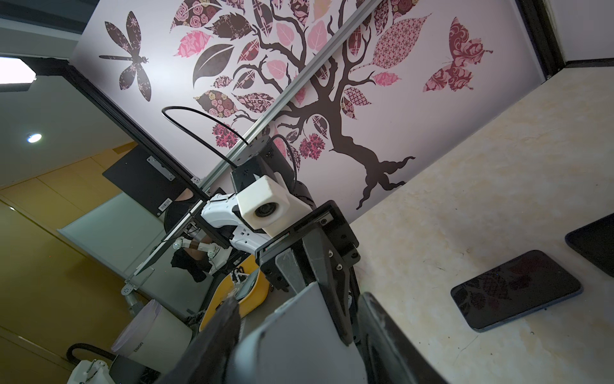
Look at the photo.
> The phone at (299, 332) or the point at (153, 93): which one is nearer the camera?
The phone at (299, 332).
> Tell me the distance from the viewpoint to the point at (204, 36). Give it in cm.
Approx. 60.5 centimeters.
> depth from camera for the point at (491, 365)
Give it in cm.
Approx. 29.6 centimeters.
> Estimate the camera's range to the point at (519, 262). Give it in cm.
Approx. 34.4 centimeters.
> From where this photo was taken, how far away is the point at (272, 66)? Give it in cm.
Approx. 62.9 centimeters.
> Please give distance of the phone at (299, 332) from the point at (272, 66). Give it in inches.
Approx. 25.9 inches.
